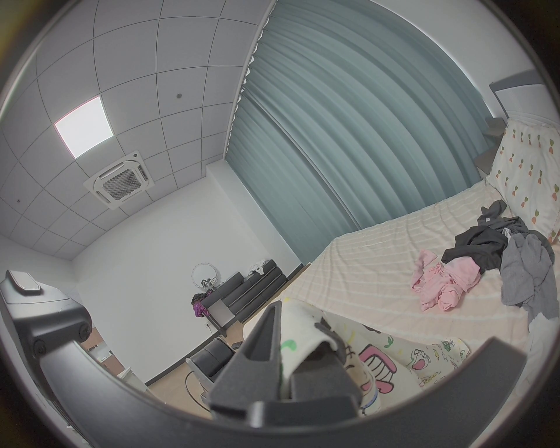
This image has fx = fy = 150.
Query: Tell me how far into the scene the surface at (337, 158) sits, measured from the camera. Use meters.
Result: About 1.44 meters.
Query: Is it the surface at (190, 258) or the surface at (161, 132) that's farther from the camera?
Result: The surface at (190, 258).
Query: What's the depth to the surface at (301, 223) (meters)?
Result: About 2.42 meters.
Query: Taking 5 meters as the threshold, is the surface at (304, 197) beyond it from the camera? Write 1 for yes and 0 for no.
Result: 0
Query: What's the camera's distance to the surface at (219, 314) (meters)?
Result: About 2.43 meters.
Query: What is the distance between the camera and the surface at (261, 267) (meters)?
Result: About 2.76 meters.
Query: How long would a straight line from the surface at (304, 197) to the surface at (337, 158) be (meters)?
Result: About 0.75 meters.
